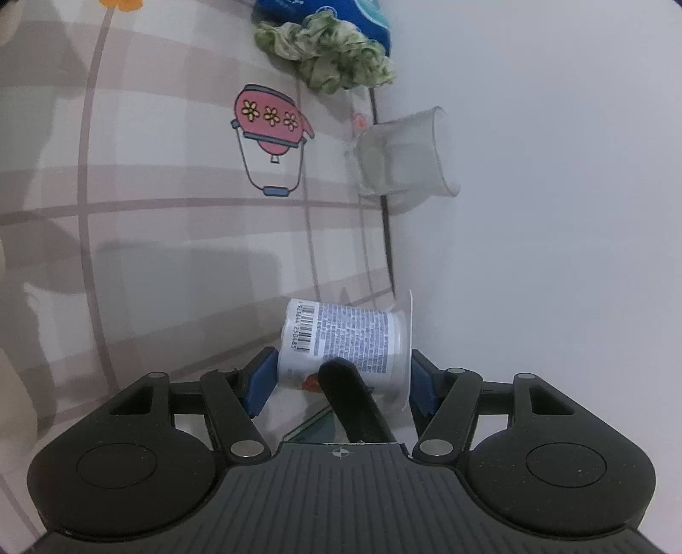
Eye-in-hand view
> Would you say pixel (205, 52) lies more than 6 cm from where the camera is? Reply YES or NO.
YES.
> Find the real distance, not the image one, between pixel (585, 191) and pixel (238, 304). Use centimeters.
29.6 cm.
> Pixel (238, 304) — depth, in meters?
0.161 m.
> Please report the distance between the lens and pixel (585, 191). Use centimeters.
22.0 cm.
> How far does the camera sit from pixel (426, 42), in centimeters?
26.3 cm.
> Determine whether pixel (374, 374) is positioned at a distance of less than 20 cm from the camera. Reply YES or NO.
YES.
